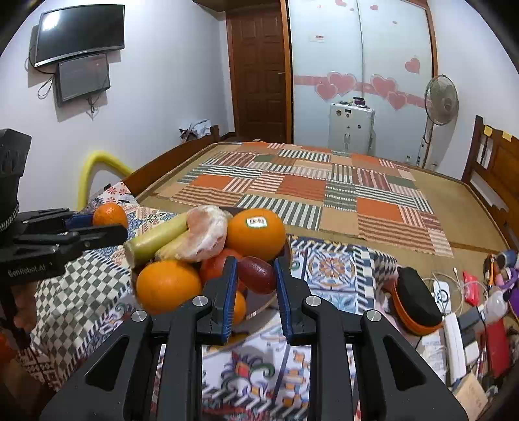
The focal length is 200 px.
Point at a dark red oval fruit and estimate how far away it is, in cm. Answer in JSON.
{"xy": [255, 272], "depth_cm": 11.1}
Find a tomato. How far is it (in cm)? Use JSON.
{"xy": [211, 268], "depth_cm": 17.3}
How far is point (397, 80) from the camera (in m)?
1.192
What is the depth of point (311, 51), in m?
1.385
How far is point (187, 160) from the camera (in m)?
1.088
